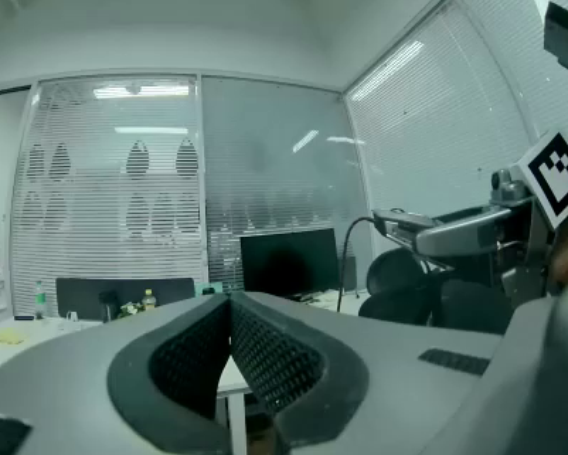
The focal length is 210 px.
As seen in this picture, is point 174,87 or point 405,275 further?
point 174,87

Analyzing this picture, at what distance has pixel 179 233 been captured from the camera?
1117mm

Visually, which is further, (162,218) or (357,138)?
(357,138)

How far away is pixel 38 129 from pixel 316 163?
6.387ft

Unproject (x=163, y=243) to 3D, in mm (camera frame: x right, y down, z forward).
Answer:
(-664, 107, 1076)

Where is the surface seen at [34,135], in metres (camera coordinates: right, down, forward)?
(-1.520, -0.526, 0.663)

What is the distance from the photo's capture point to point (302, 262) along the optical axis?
124.1 centimetres

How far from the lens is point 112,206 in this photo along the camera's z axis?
945 millimetres

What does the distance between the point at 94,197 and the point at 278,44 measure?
6.161 ft

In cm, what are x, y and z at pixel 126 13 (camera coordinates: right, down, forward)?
(-112.9, -168.1, 84.7)

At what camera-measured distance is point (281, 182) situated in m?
1.394

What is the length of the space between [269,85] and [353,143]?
82.3cm

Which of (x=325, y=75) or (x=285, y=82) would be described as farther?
(x=325, y=75)

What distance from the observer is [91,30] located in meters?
0.730

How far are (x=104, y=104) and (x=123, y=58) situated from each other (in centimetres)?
38.3

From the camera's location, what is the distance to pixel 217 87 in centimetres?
121.8

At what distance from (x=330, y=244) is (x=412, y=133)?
0.888m

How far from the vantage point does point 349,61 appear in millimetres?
1549

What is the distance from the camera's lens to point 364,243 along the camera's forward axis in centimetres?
165.9

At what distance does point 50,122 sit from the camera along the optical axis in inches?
27.95

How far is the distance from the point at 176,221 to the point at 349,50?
1973 mm
